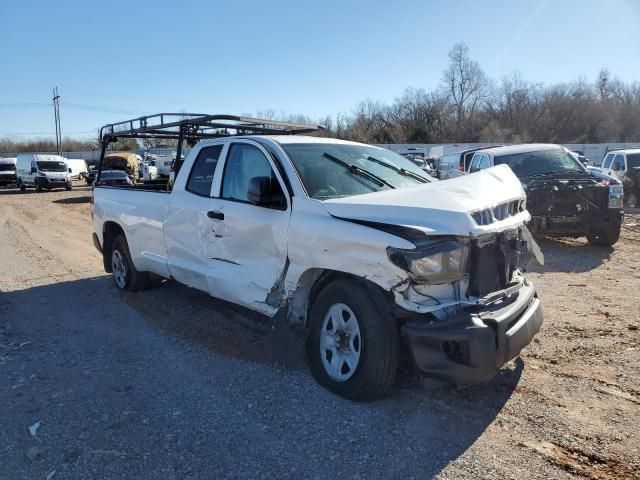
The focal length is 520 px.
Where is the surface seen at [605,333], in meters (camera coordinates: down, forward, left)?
(0.90, 5.00, -2.75)

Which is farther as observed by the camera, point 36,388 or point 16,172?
point 16,172

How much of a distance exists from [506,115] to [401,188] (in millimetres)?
72486

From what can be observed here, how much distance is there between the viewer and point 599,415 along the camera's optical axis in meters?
3.48

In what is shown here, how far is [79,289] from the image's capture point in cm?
745

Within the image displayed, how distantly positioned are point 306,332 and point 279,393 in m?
0.82

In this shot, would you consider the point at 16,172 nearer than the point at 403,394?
No

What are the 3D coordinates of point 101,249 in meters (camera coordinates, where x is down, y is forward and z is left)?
(0.14, 7.65, 3.22)

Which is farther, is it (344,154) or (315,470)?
(344,154)

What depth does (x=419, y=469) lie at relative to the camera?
296 cm

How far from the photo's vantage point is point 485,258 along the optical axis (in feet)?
11.8

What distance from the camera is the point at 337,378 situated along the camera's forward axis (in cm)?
382

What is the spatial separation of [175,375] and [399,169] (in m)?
2.76

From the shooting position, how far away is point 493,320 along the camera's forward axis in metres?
3.32

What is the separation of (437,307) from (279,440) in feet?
4.33

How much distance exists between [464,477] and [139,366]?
2.90 m

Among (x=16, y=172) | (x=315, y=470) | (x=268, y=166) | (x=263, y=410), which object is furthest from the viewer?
(x=16, y=172)

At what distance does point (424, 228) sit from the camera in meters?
3.31

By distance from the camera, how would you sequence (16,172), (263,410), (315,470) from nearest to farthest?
1. (315,470)
2. (263,410)
3. (16,172)

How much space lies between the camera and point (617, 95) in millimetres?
67812

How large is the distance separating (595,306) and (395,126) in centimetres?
6724

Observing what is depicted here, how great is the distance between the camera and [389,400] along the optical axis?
12.3ft

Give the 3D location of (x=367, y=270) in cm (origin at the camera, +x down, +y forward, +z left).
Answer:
(20, 348, -32)
